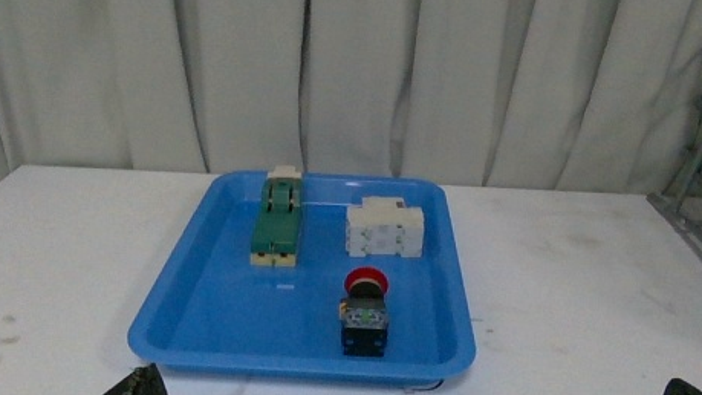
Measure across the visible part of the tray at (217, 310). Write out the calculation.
Physical size ~ 25.8 cm
Opposite edges: (165, 264), (464, 288)
Size in the image = sqrt((464 - 165)**2 + (288 - 264)**2) = 300 px
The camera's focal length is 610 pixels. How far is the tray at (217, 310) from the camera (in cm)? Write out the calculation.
Depth = focal length * physical size / size in the image = 610 * 25.8 / 300 = 52.5 cm
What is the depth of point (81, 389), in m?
0.447
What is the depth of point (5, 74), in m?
0.690
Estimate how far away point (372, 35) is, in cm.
64.1
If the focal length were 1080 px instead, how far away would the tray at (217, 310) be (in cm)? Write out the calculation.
Depth = focal length * physical size / size in the image = 1080 * 25.8 / 300 = 92.9 cm
